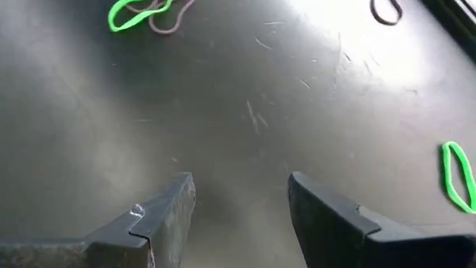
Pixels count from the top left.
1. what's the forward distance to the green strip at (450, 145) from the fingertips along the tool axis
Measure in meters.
0.174 meters.
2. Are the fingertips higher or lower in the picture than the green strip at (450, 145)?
Lower.
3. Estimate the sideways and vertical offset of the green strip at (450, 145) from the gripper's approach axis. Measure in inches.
9.7 inches right, 1.9 inches down.
